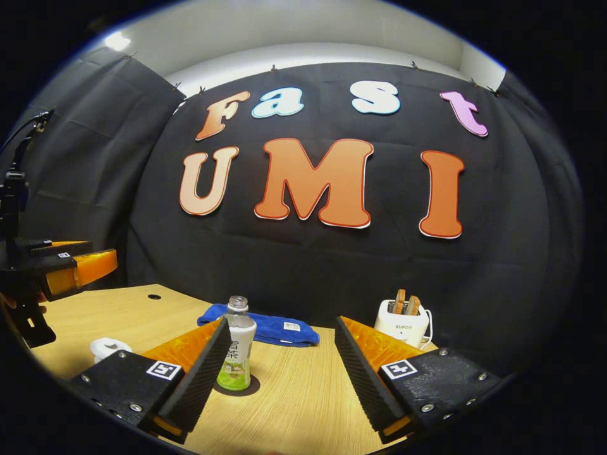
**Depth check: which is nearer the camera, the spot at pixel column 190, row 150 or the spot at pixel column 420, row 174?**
spot at pixel column 420, row 174

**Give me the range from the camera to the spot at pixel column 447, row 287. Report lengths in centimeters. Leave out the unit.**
44.0

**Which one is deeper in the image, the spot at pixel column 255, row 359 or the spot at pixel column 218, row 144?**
spot at pixel column 218, row 144

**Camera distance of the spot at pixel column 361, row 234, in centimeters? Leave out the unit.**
52.4

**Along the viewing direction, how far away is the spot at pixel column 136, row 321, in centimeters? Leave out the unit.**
35.2

